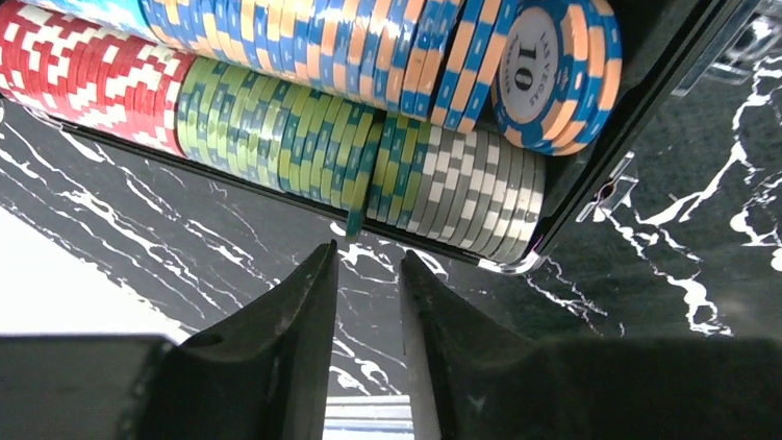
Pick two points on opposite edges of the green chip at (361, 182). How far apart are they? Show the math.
Real span ≈ 3.5 cm
Edges: (350, 241), (374, 124)
Span in pixels = sqrt((374 - 350)^2 + (241 - 124)^2) = 119 px
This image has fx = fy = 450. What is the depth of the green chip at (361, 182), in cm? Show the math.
Depth = focal length * real span / span in pixels = 450 * 3.5 / 119 = 13.2 cm
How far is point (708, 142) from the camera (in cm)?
14.0
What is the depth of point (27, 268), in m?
0.351
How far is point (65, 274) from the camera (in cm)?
36.6
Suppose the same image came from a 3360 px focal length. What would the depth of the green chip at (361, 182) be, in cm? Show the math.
Depth = focal length * real span / span in pixels = 3360 * 3.5 / 119 = 98.8 cm
